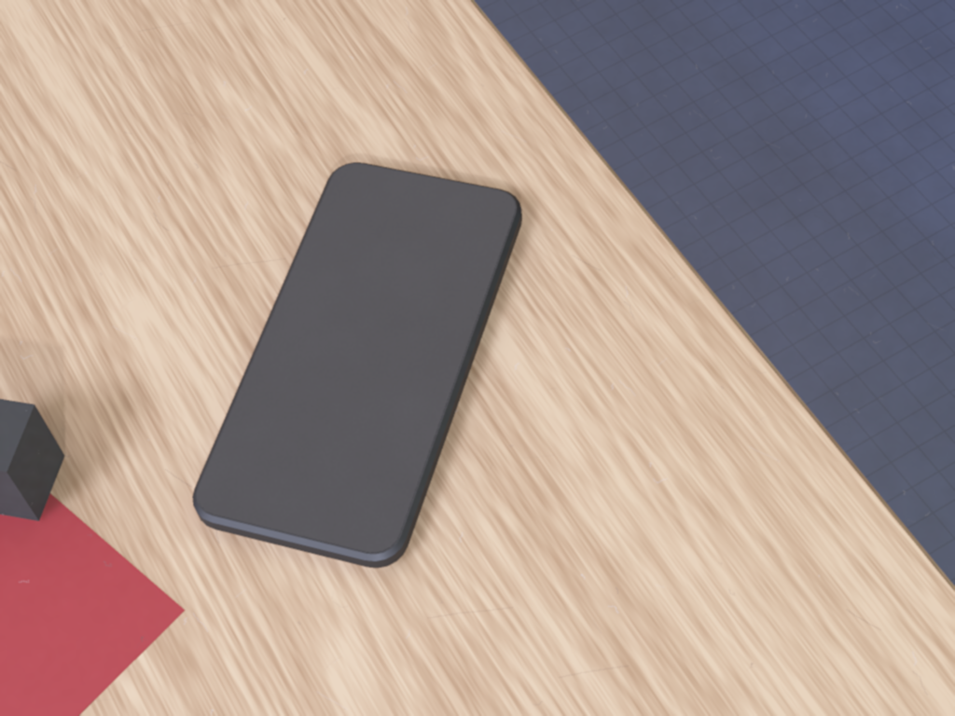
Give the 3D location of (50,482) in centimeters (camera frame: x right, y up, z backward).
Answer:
(-13.5, -3.9, -53.4)

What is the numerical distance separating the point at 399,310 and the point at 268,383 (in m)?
0.05

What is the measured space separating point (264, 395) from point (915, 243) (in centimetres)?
109.0

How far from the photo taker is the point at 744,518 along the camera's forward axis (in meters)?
0.51

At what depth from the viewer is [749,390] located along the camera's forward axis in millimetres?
536

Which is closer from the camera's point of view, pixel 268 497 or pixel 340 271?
pixel 268 497

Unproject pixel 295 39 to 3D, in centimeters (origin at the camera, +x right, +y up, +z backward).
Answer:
(-6.8, 11.9, -63.1)

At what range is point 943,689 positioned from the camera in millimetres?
479

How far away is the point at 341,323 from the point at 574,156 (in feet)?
0.35

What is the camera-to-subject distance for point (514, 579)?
50.7cm

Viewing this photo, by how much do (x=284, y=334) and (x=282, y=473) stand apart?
0.05m

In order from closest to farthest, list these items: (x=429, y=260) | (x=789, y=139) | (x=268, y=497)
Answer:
1. (x=268, y=497)
2. (x=429, y=260)
3. (x=789, y=139)

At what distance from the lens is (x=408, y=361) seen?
1.777ft

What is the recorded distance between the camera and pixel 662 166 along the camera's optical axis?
5.215 ft

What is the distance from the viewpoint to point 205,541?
1.714 feet

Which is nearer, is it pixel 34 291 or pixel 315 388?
pixel 315 388

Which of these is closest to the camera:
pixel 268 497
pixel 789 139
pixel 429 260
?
pixel 268 497

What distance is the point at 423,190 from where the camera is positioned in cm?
57.8

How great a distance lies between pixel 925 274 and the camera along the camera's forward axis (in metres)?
1.50

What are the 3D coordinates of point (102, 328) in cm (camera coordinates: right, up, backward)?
(-12.6, 1.0, -56.8)

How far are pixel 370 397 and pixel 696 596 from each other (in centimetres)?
11.9

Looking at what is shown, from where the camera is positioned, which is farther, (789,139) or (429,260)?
(789,139)

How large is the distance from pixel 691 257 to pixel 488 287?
1.00 metres
